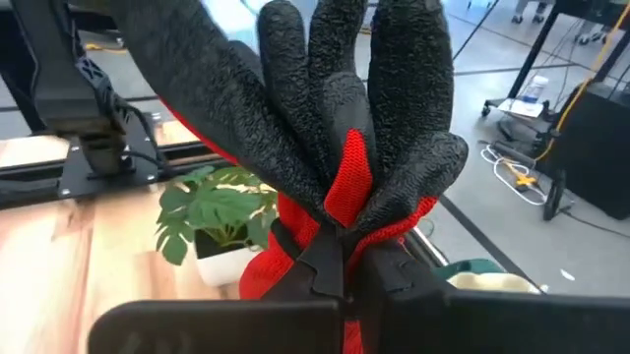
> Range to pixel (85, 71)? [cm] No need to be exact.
37
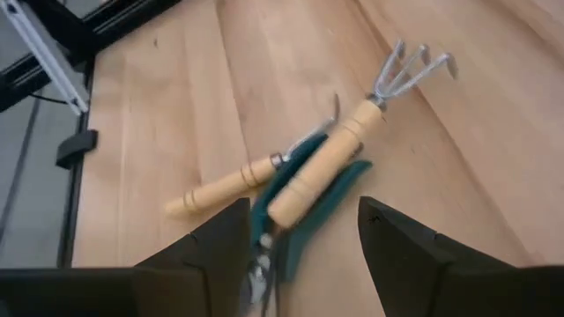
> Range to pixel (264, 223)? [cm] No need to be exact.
19
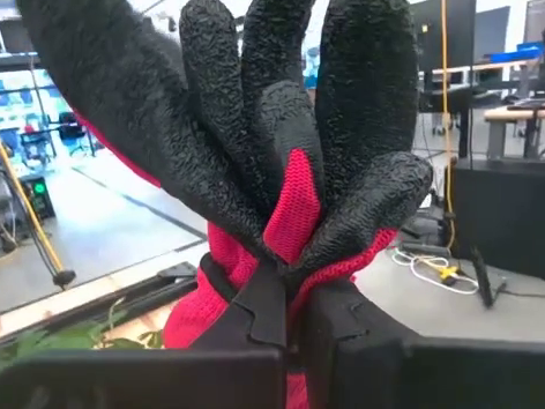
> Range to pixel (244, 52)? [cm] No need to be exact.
11
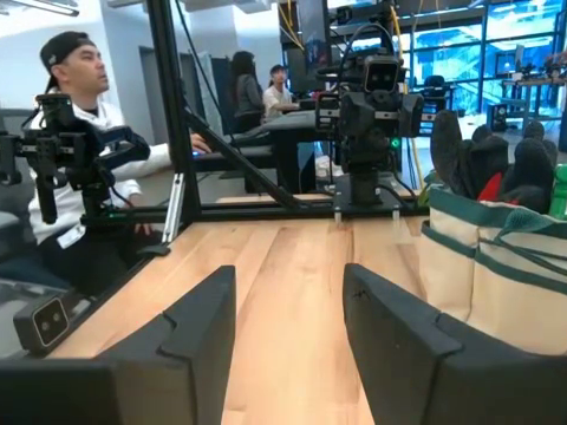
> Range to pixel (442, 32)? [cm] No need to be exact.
516
